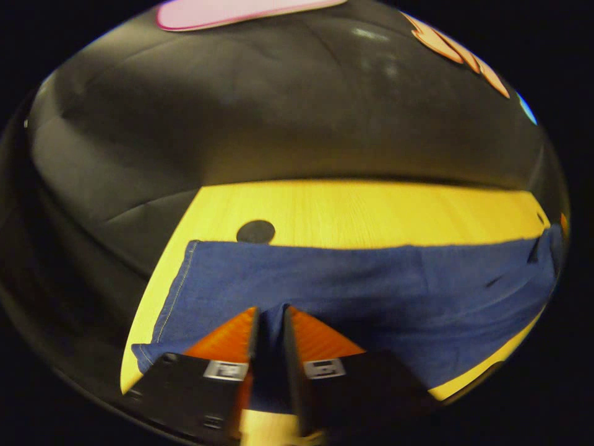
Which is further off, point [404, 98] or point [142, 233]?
point [142, 233]
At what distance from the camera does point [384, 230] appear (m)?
0.280 metres
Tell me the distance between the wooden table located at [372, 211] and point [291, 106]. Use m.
0.232 metres
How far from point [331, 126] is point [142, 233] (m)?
0.592 metres
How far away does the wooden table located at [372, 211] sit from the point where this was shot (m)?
0.314 metres
